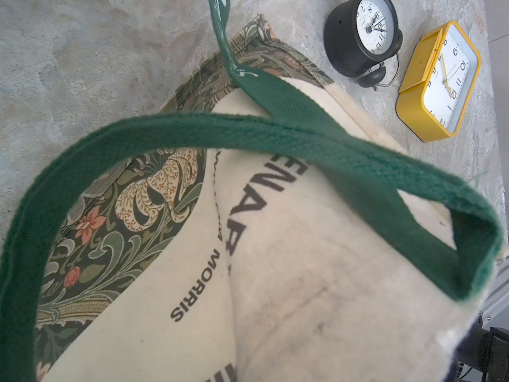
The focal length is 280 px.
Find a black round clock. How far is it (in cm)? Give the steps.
Position in the image: (362, 35)
Edges: (329, 15), (397, 51)
Size in the image = sqrt((397 - 329)**2 + (51 - 15)**2) = 77 px
True size ~ 10.6 cm
Depth = focal length * true size / size in the image = 280 * 10.6 / 77 = 38.5 cm
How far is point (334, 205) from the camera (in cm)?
8.6
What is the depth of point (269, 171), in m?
0.095
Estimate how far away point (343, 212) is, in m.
0.085
